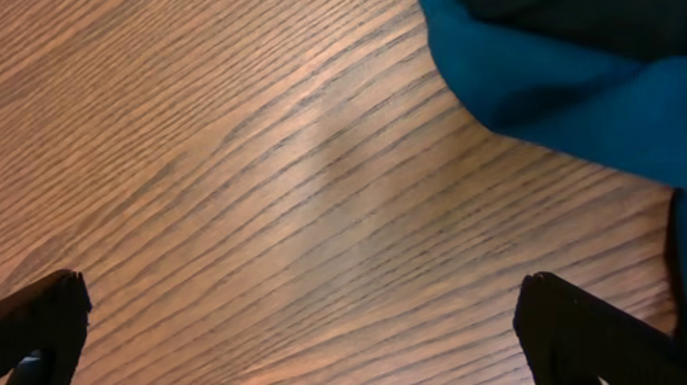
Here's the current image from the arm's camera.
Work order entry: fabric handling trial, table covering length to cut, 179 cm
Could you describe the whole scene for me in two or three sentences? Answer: A brown surface with a strong diagonal wood grain fills most of the view. Blue cloth with a black area lies along the upper right edge, and the dark tips of a gripper reach in from the lower left and lower right.
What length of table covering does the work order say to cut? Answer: The work order says to cut 179 cm of table covering.
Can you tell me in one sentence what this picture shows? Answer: It shows a wood-grained surface with some blue and black fabric at the upper right and two dark gripper fingers at the bottom corners.
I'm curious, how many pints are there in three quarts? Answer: Six pints
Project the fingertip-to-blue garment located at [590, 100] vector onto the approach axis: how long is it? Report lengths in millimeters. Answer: Approx. 84 mm
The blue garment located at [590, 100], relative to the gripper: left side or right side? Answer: Right
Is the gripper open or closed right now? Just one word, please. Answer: Open
